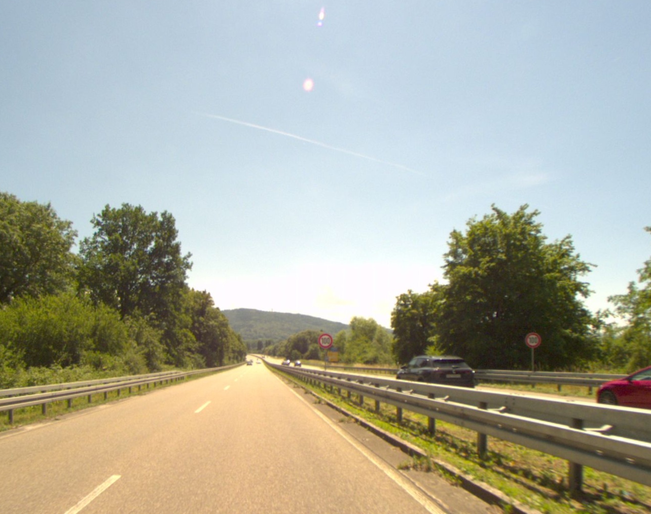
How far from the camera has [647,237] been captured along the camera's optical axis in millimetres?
20489

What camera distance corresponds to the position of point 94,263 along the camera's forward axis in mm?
51833

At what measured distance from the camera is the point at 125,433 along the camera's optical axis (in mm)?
9803

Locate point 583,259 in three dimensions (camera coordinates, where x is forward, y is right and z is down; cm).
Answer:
(3877, 1877, 69)

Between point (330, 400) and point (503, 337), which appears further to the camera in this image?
point (503, 337)

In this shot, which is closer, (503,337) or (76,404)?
(76,404)

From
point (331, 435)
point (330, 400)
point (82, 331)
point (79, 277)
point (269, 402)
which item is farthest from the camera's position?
point (79, 277)

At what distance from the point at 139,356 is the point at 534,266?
28218 millimetres

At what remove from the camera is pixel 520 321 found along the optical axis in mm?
32622

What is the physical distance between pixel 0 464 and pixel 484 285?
30674mm

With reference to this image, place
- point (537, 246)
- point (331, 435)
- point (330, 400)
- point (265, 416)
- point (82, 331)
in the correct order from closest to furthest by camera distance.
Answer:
point (331, 435) → point (265, 416) → point (330, 400) → point (82, 331) → point (537, 246)

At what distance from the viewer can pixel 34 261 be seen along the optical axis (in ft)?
161

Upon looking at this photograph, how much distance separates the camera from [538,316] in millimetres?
32114

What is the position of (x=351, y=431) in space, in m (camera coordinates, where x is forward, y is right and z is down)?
(10.39, 0.58, 4.04)

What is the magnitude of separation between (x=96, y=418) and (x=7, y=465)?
655cm

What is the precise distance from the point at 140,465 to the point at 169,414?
24.0 ft

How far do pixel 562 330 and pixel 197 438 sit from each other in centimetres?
2843

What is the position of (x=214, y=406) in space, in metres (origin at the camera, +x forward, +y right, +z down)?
(15.81, -4.12, 5.39)

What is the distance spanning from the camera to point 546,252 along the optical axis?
120 feet

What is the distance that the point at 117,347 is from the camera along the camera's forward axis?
106ft

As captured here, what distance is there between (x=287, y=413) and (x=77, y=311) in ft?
80.7

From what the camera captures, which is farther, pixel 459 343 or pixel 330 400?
pixel 459 343

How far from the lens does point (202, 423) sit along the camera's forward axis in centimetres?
1163
